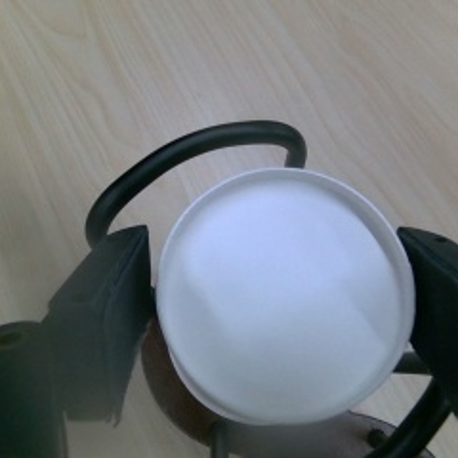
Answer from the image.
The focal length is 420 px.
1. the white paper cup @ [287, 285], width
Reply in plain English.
It's about 5.0 cm across.
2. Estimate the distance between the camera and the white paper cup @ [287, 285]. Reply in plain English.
That's 8.3 cm.
